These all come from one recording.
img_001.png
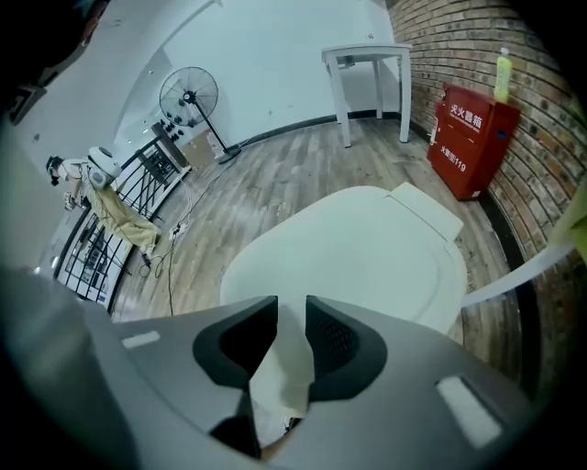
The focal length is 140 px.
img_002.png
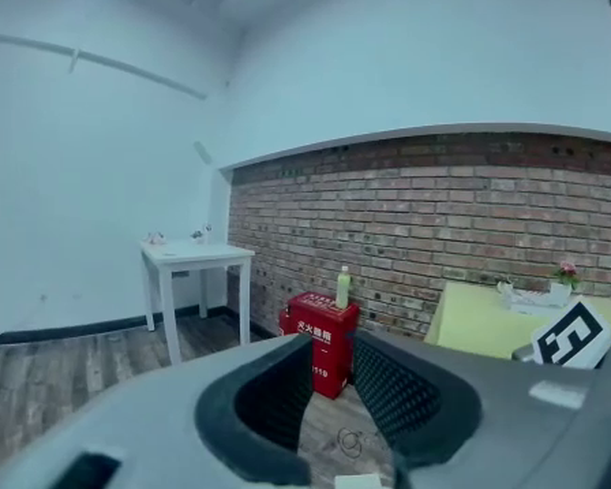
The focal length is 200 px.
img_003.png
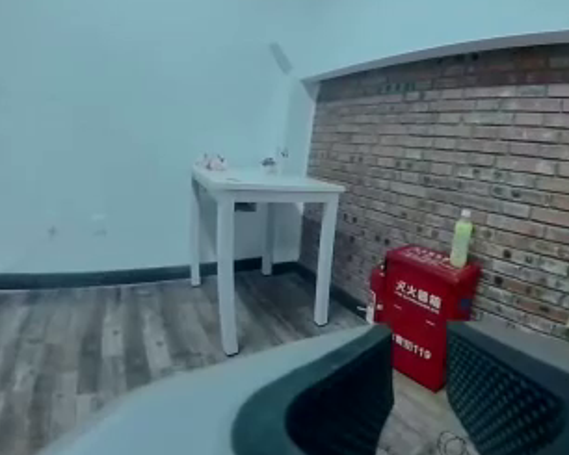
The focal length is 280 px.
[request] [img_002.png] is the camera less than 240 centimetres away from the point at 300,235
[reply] Yep.
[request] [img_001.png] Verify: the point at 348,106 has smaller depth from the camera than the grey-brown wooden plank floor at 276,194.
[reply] Nope.
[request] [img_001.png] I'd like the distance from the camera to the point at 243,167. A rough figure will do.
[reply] The depth is 139 centimetres.
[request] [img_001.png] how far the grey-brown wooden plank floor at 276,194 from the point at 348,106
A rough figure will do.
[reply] I'd say 152 centimetres.
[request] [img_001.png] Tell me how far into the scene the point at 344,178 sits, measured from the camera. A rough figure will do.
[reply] Its depth is about 78 centimetres.
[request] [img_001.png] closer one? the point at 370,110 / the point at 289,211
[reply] That's the point at 289,211.
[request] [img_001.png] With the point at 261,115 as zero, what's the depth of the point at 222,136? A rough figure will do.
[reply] The point at 222,136 is farther by 28 centimetres.
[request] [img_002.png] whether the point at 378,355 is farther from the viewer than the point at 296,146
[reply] Nope.
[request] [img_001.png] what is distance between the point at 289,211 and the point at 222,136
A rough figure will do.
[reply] 204 centimetres or so.
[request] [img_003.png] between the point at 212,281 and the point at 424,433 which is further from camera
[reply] The point at 212,281, I'd say.
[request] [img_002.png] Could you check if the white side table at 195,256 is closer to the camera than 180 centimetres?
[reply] Yep.
